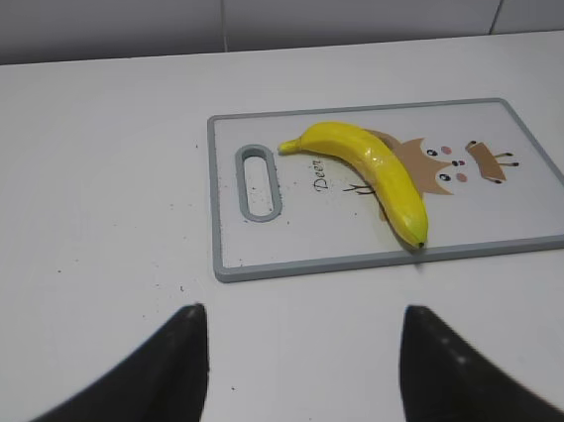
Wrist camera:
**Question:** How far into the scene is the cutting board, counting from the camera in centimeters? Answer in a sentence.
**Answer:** The camera depth at the cutting board is 45.1 centimetres.

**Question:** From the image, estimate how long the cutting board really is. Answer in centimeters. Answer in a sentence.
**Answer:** Along its longest axis, the cutting board measures 35.4 centimetres.

